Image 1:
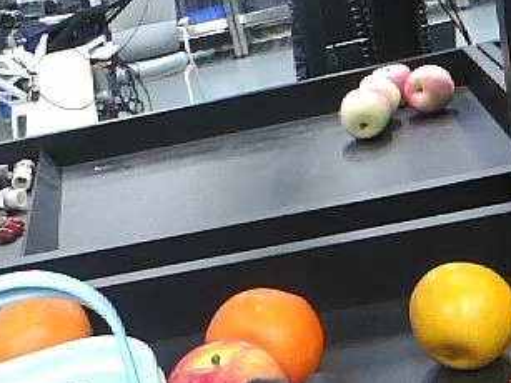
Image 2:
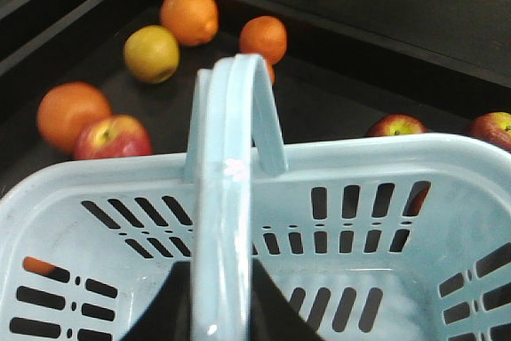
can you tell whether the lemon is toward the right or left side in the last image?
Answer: left
